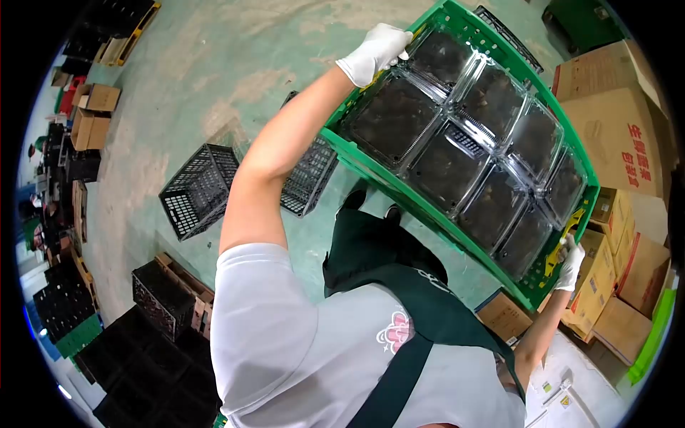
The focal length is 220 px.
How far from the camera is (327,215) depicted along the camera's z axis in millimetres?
1311

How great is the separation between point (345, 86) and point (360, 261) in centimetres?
31.4

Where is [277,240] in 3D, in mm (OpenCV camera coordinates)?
(-73, 21, 212)

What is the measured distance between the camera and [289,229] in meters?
1.23

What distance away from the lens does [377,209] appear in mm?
1314

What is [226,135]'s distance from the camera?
1.20m

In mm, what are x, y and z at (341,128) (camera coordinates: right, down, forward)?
(-14, -153, 348)

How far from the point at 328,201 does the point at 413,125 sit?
976 millimetres

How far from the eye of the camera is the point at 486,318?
1.23 m

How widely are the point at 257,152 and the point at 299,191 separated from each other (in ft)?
3.53

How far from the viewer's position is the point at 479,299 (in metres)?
1.32

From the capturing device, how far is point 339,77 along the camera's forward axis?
0.733 feet

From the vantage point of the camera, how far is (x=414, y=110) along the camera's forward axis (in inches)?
13.72

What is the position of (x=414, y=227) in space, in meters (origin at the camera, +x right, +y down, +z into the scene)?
(0.389, 0.047, 1.298)

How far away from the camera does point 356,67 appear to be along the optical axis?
0.23m

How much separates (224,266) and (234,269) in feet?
0.05
